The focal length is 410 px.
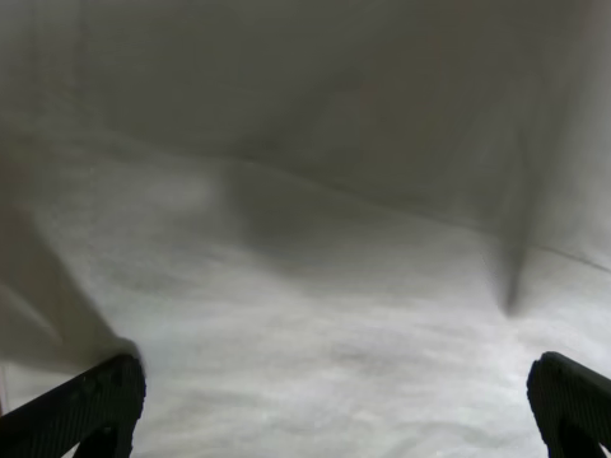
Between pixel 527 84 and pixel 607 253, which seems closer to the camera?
pixel 527 84

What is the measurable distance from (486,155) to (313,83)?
0.042m

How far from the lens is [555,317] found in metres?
0.113

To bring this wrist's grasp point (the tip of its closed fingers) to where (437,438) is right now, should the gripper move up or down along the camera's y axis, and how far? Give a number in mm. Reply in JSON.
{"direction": "down", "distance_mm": 33}

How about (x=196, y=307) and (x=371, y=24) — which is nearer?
(x=371, y=24)

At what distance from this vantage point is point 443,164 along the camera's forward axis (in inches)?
3.51

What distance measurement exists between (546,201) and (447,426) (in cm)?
7.7

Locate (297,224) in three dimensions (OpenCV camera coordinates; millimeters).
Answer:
(-2, -1, 91)

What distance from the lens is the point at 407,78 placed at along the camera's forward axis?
8.1cm

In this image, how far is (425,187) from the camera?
91 millimetres

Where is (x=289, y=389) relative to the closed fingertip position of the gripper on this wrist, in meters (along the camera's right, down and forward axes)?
(-0.011, 0.009, 0.016)

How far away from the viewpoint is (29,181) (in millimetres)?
80

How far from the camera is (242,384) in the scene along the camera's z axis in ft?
0.354

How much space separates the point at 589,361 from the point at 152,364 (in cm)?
12.9

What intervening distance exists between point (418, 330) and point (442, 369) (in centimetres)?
1.8

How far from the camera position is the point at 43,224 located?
8.4 cm

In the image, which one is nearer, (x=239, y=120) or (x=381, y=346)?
(x=239, y=120)

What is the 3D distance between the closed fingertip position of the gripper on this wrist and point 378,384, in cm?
2.6

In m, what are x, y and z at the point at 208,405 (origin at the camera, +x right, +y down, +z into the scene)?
(-0.025, 0.046, 0.109)

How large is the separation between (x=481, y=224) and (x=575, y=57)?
41mm

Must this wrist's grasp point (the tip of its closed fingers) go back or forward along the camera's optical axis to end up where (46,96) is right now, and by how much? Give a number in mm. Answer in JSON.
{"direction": "back", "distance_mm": 20}

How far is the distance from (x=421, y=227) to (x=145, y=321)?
0.067m

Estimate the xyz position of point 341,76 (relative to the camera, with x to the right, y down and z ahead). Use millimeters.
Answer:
(7, -29, 79)

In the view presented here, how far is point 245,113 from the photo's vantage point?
0.080 metres

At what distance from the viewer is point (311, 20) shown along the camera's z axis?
7.4 cm
